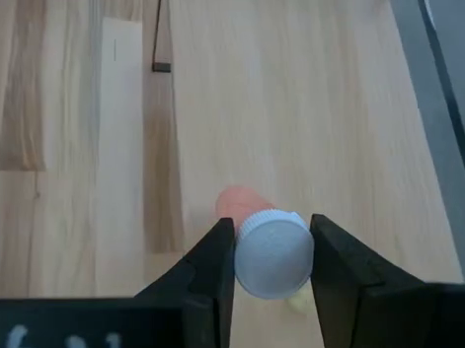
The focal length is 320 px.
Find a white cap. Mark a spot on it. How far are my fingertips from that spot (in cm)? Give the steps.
Where the fingertips would meet: at (262, 232), depth: about 10.9 cm
White cap: at (274, 241), depth: about 9.4 cm
Forward = object depth - fingertip depth = 9.4 - 10.9 = -1.5 cm
Right of the fingertips: about 0.2 cm
Down from the fingertips: about 0.0 cm
Distance = sqrt(forward^2 + right^2 + down^2) = sqrt((-1.5)^2 + 0.2^2 + 0.0^2) = 1.5 cm
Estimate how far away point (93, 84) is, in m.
0.344
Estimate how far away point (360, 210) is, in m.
0.221
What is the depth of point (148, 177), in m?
0.334
